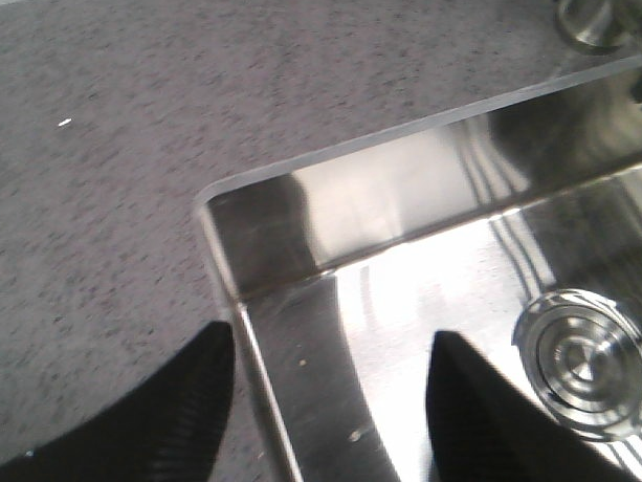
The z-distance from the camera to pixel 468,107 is 36.0 centimeters.
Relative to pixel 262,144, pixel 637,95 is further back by 9.1 centimeters.
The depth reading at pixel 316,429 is 42.9 centimeters.
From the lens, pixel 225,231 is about 32.7 centimeters away.
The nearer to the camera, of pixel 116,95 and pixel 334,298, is pixel 116,95.
